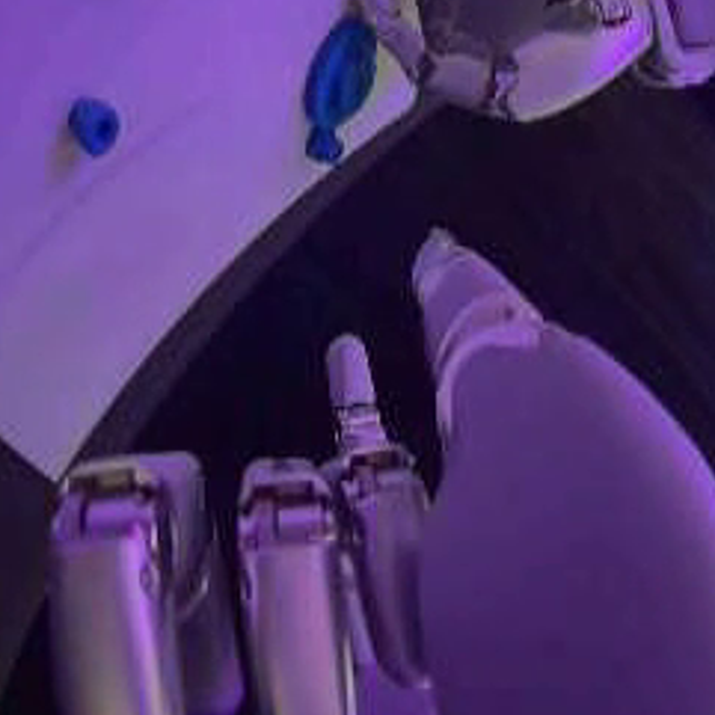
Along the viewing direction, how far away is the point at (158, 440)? 0.270 m
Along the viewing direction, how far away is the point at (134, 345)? 0.214 m
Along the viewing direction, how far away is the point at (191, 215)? 0.206 m
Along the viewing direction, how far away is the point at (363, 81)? 0.246 m
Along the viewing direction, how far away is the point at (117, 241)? 0.168 m
